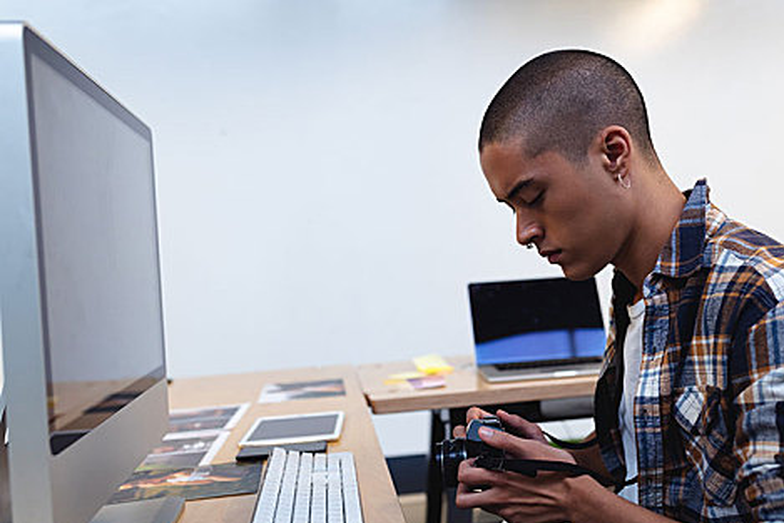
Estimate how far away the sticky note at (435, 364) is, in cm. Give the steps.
Edge pixels: (413, 364), (451, 365)
True span ≈ 11.5 cm
Span in pixels = sqrt((451 - 413)^2 + (365 - 364)^2) = 38 px
Focal length ≈ 740 px
Distance from the camera = focal length * true span / span in pixels = 740 * 11.5 / 38 = 223.9 cm
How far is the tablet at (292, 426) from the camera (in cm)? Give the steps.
Edge pixels: (246, 433), (343, 426)
True span ≈ 19.4 cm
Span in pixels = sqrt((343 - 246)^2 + (433 - 426)^2) = 97 px
Distance from the camera = focal length * true span / span in pixels = 740 * 19.4 / 97 = 148.0 cm
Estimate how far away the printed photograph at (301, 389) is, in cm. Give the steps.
Edge pixels: (259, 394), (345, 386)
True span ≈ 22.9 cm
Span in pixels = sqrt((345 - 259)^2 + (394 - 386)^2) = 86 px
Distance from the camera = focal length * true span / span in pixels = 740 * 22.9 / 86 = 197.0 cm
